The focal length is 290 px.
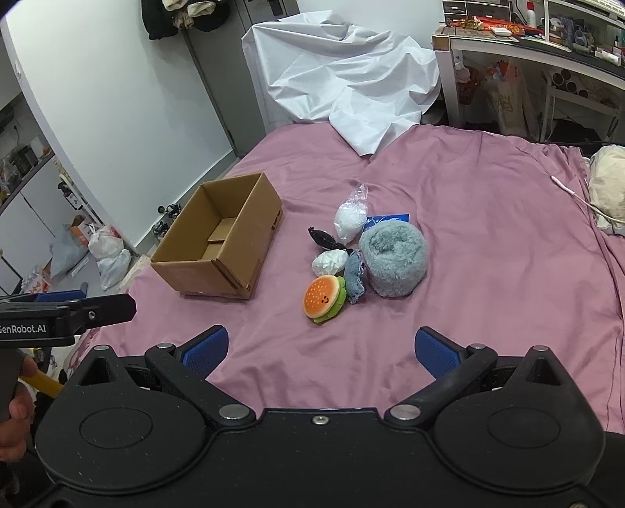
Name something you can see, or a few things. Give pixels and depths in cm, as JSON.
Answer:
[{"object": "grey fluffy roll", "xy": [393, 260], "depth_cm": 31.6}, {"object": "white crumpled ball", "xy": [329, 263], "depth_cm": 37.6}, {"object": "burger plush", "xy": [324, 298], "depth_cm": 34.3}]

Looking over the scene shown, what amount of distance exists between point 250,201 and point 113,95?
4.141 feet

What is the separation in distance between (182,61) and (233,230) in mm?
1514

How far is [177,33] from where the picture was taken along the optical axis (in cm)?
108.6

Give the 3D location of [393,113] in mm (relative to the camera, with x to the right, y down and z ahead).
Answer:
(200, -393, 711)

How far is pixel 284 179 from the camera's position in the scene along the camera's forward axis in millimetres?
607

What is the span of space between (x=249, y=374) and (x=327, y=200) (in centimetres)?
32.2

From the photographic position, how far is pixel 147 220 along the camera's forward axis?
4.501 ft

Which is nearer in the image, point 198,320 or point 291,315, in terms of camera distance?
point 291,315

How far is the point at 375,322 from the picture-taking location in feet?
1.086

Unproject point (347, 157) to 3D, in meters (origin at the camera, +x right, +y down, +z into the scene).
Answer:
(0.057, -0.216, 0.601)

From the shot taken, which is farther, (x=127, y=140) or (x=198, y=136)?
(x=198, y=136)

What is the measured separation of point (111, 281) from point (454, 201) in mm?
1575

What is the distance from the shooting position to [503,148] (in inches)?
19.26

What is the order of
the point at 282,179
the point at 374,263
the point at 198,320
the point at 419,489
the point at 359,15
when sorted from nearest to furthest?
the point at 419,489 → the point at 374,263 → the point at 198,320 → the point at 282,179 → the point at 359,15

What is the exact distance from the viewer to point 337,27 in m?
0.778

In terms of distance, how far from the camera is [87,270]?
1447 millimetres

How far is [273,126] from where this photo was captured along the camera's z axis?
973mm
